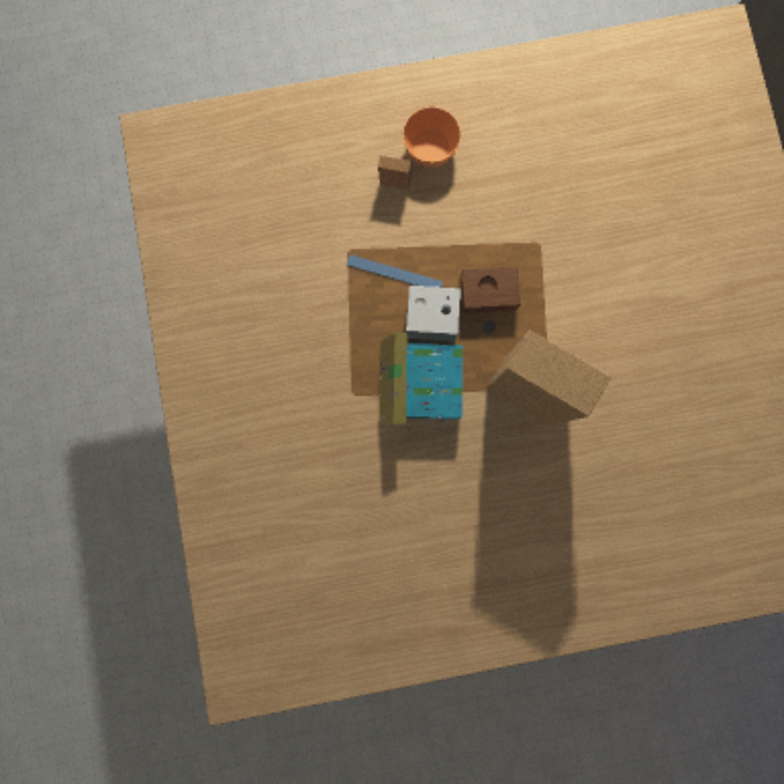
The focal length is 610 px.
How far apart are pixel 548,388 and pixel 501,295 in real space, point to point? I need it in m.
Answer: 0.285
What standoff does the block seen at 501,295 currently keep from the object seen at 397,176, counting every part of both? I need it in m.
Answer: 0.196
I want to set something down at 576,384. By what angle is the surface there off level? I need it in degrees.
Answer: 0
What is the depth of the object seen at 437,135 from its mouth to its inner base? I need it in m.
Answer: 0.050
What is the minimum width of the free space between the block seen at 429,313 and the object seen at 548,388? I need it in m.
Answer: 0.094
